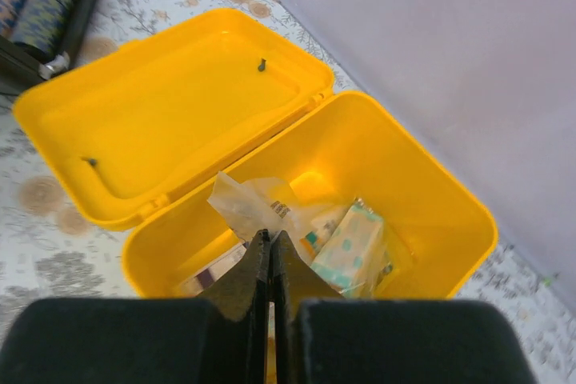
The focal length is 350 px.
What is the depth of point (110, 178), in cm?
24.3
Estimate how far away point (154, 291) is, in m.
0.23
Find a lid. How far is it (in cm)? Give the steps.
Position in the image: (149, 118)
Opposite edges: (55, 174), (279, 35)
Apparent span = sqrt((279 - 55)^2 + (174 - 35)^2) = 264 px
Actual span: about 22.0 cm
Distance from the camera = focal length * actual span / apparent span = 350 * 22.0 / 264 = 29.2 cm
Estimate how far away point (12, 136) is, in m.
0.34
